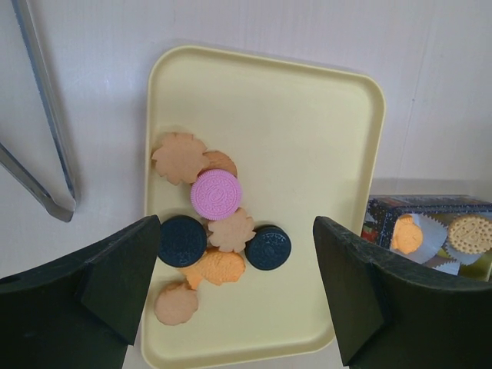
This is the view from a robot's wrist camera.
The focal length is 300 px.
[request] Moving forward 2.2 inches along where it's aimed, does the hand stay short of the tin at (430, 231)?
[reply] yes
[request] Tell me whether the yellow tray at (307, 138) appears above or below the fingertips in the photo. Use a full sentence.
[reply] The yellow tray at (307, 138) appears above the fingertips in the photo.
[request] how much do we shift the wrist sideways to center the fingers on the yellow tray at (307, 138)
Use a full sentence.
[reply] Measured left/right from the fingertips, the yellow tray at (307, 138) sits 65 millimetres right.
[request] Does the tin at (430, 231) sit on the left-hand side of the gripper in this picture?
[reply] no
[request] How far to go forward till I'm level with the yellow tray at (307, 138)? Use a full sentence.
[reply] For the fingertips to be even with the yellow tray at (307, 138), the arm must advance 141 millimetres.
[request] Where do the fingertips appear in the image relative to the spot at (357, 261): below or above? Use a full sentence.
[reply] In the image, the fingertips are above the spot at (357, 261).
